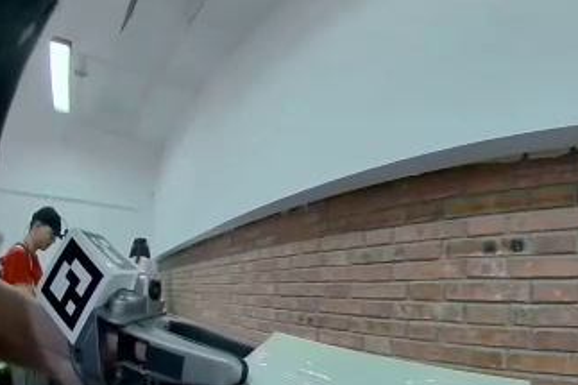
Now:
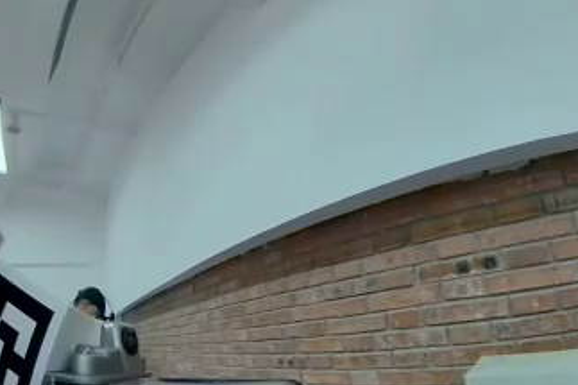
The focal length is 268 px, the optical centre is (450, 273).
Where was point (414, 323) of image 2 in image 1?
[433, 296]
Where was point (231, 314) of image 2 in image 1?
[263, 268]
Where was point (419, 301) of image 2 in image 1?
[442, 275]
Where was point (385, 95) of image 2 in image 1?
[437, 73]
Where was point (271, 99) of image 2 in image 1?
[329, 70]
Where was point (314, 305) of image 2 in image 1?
[341, 267]
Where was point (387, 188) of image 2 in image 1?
[427, 160]
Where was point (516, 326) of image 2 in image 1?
[534, 313]
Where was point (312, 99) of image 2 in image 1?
[368, 72]
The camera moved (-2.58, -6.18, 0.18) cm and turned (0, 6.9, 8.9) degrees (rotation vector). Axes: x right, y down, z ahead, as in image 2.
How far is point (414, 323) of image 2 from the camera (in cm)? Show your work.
In image 1: (433, 296)
Lens distortion: small
Without the rotation = (433, 296) rotated by (0, -6.9, -8.9) degrees = (404, 301)
Shift in y = 301 - 323 = -22 px
Pixels from centre = 301 - 273 = 28 px
Depth = (focal length * move down - pixels from centre * move ahead) / shift = (268 * (-6.18) - 28 * 0.18) / (-22) = (-1656.24 - 5.04) / (-22) = -1661.28 / (-22) = 75.5 cm
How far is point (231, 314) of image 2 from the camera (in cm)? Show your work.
In image 1: (263, 268)
Lens distortion: too large to triangulate
Depth ~ 104.7 cm
